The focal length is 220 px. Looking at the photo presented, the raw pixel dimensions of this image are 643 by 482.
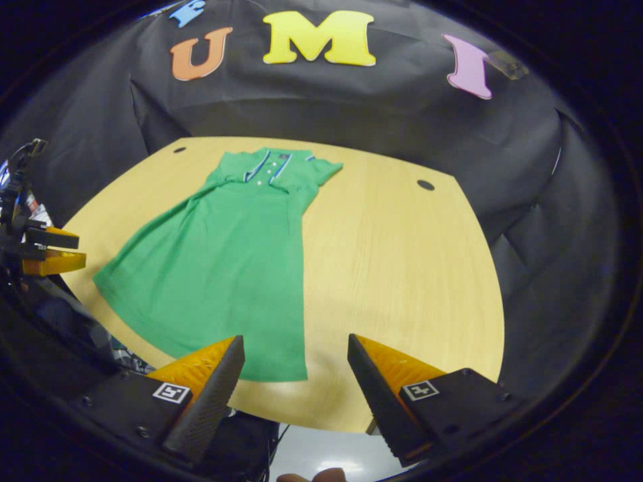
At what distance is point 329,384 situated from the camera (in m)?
0.185

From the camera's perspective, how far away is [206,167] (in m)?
0.504

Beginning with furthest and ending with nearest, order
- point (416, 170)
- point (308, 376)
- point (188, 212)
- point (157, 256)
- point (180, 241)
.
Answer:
point (416, 170) > point (188, 212) > point (180, 241) > point (157, 256) > point (308, 376)

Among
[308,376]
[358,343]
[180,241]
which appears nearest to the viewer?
[358,343]

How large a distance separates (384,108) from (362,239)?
492 millimetres

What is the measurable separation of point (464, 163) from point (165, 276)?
85.7 centimetres

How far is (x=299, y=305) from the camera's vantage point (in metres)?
0.254

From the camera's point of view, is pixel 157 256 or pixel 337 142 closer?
pixel 157 256

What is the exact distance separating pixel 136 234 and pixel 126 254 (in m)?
0.049

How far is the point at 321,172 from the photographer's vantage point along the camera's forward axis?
0.494m

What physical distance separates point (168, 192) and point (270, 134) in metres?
0.440

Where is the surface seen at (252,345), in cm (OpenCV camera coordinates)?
(-7.5, 13.4, 20.7)

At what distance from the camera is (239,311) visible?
235 mm

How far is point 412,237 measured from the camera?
368mm

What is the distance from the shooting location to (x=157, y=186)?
427 millimetres

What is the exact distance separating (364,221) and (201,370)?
357mm

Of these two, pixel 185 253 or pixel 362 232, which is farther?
pixel 362 232

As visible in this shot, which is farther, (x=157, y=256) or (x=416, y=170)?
(x=416, y=170)

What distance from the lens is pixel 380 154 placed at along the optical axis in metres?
0.646

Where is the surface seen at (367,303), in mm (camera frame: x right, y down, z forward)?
(62, 92, 267)

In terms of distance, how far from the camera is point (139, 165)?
1.759 feet

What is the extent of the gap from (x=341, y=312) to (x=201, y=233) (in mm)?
261

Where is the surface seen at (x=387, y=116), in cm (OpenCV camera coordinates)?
(21.5, -42.4, 52.8)
